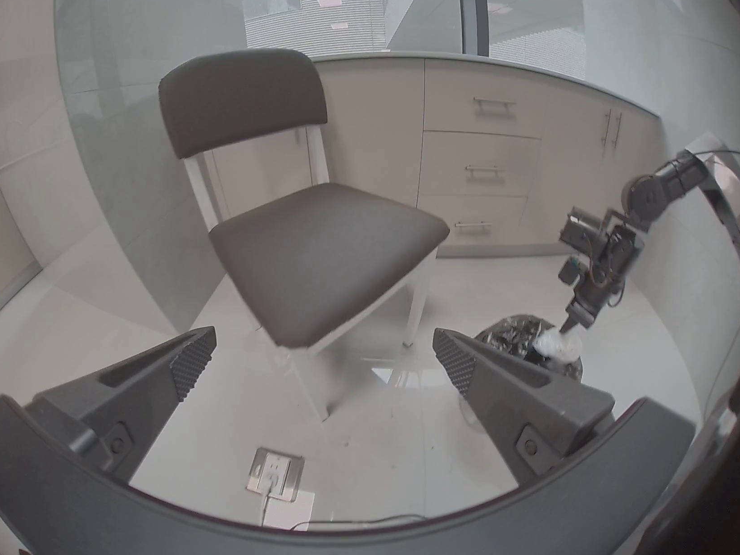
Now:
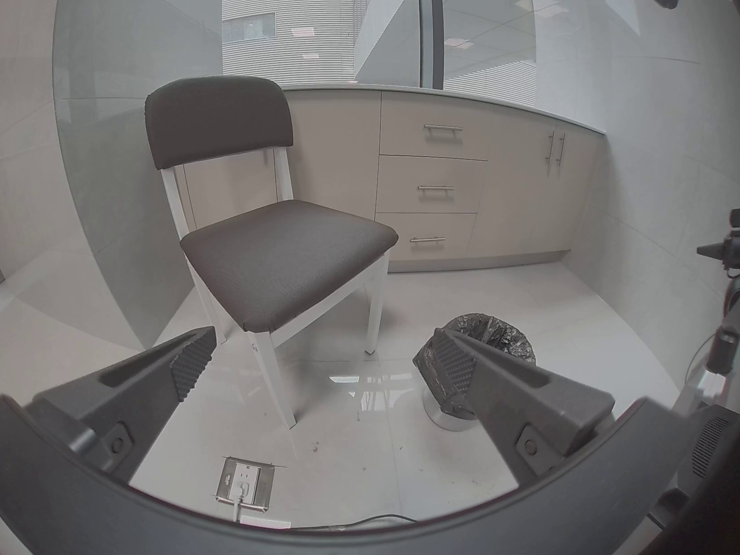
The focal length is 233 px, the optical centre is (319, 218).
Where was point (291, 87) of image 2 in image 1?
[322, 58]
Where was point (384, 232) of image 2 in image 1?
[433, 225]
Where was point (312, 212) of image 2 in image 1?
[350, 198]
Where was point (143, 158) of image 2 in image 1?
[165, 145]
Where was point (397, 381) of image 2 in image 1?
[435, 376]
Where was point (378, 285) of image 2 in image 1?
[422, 276]
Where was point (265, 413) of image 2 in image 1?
[298, 406]
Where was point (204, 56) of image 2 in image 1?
[226, 33]
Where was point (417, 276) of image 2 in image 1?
[460, 262]
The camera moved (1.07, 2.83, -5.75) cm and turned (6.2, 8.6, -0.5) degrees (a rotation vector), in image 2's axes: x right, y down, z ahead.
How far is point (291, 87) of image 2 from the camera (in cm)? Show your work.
Match in image 1: (322, 58)
Lens distortion: too large to triangulate
Depth: about 70.5 cm
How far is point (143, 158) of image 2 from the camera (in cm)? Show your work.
Match in image 1: (165, 145)
Lens distortion: too large to triangulate
Depth: about 65.5 cm
